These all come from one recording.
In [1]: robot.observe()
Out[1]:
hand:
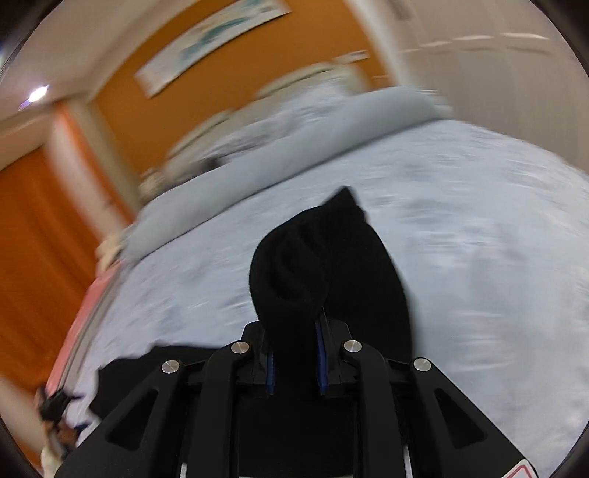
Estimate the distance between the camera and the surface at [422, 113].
Roughly 61.5cm.
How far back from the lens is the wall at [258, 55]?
It's 138.0cm away.
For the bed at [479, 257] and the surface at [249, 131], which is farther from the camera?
The surface at [249, 131].
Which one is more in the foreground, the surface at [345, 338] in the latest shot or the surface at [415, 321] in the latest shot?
Closer: the surface at [345, 338] in the latest shot
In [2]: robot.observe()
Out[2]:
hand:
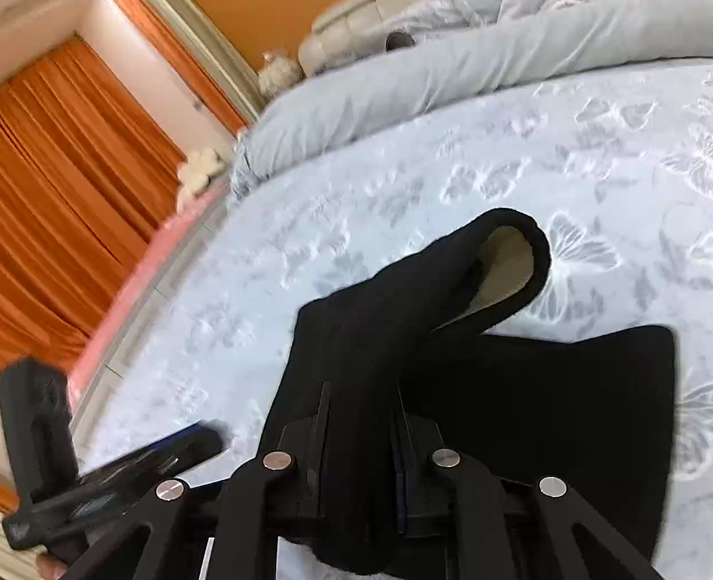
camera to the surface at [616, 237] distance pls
26.2cm from the camera.
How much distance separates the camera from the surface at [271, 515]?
I'd estimate 6.2cm.
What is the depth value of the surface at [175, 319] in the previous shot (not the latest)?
Around 47.2cm.
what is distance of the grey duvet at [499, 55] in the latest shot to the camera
Somewhere near 60.5cm.
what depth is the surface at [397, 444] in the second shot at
8.1cm.
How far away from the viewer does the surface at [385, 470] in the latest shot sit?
About 7.8cm from the camera.
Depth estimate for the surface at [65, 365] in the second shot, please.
Looks like 150.3cm.
